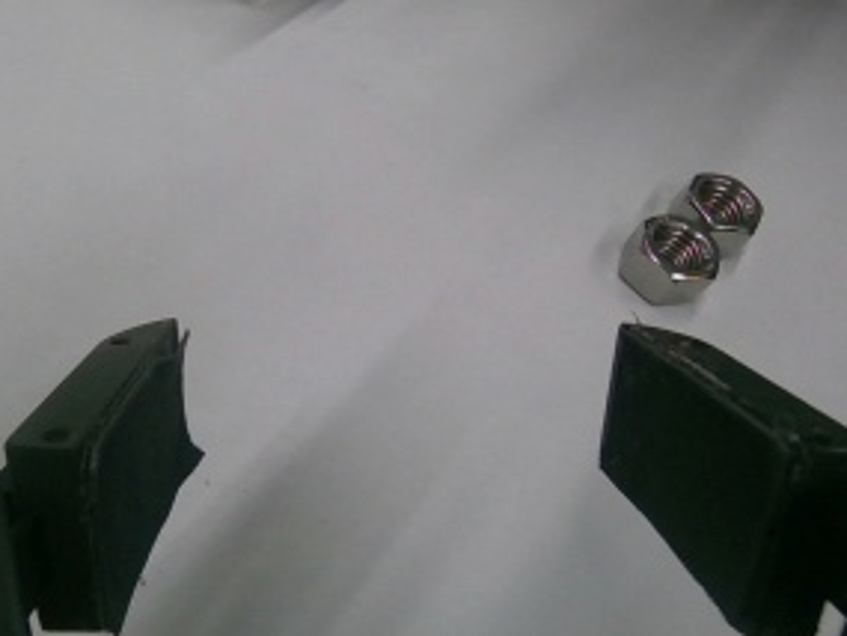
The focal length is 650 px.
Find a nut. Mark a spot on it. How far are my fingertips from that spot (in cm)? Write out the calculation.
Where the fingertips would meet: at (387, 368), depth ≈ 11.2 cm
Nut: at (670, 263), depth ≈ 16.3 cm
Forward = object depth − fingertip depth = 16.3 − 11.2 = 5.1 cm
Right of the fingertips ≈ 7.7 cm
Down from the fingertips ≈ -2.6 cm
Distance = √(forward² + right² + down²) = √(5.1² + 7.7² + (-2.6)²) = 9.6 cm
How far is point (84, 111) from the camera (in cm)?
18.2
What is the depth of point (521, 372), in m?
0.159
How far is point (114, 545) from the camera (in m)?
0.074
